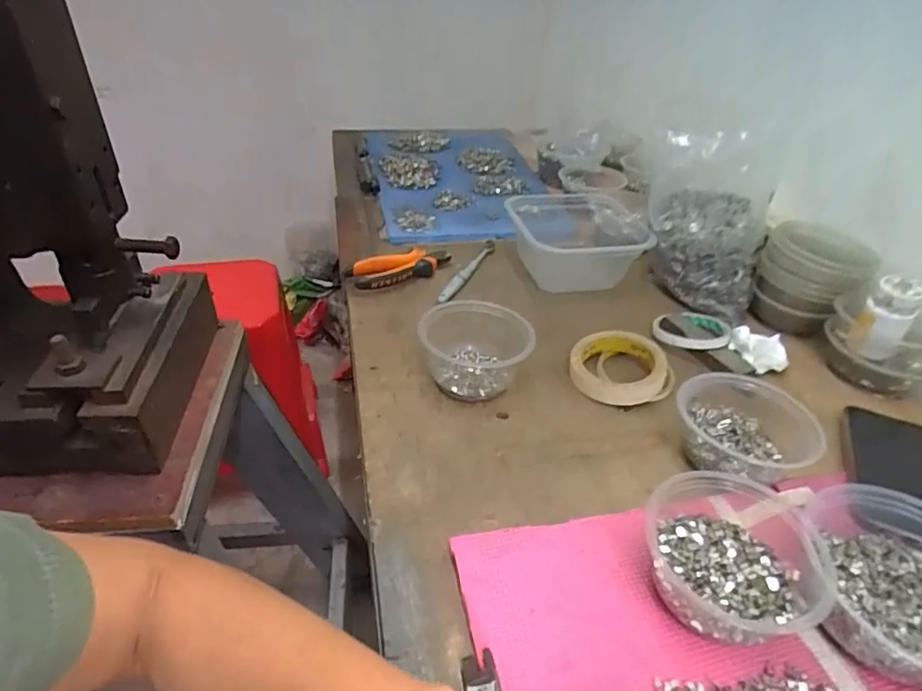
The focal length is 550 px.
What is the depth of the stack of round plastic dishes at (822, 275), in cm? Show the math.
Opposite edges: (766, 234), (876, 273)
True size ≈ 14.4 cm
Size in pixels = sqrt((876 - 766)^2 + (273 - 234)^2) = 117 px
Distance from the camera = focal length * true size / size in pixels = 550 * 14.4 / 117 = 67.7 cm
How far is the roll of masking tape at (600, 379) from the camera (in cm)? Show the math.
Opposite edges: (568, 368), (672, 368)
True size ≈ 11.2 cm
Size in pixels = 672 - 568 = 104 px
Distance from the camera = focal length * true size / size in pixels = 550 * 11.2 / 104 = 59.2 cm
